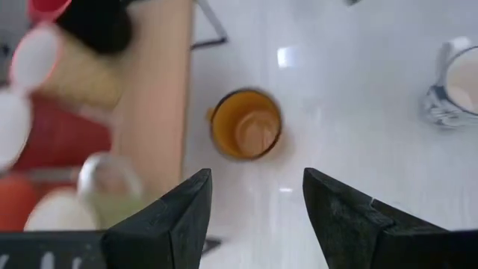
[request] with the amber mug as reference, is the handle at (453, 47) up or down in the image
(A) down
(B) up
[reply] (B) up
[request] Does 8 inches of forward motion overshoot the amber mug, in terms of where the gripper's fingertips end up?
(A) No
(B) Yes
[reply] (A) No
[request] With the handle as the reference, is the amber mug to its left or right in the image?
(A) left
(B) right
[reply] (A) left
